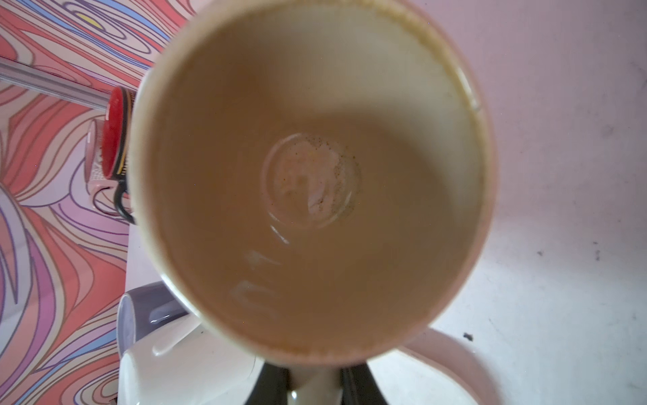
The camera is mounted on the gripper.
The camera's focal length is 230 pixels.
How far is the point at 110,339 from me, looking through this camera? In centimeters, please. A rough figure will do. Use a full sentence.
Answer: The camera sees the point at 110,339 at a depth of 60 centimeters.
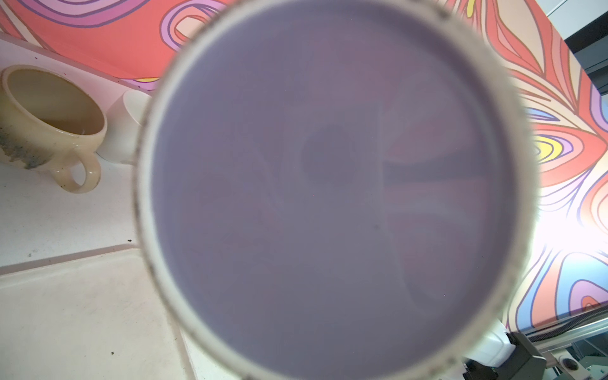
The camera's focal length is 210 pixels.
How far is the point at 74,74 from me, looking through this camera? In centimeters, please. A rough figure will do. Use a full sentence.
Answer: The camera sees the point at 74,74 at a depth of 37 centimeters.
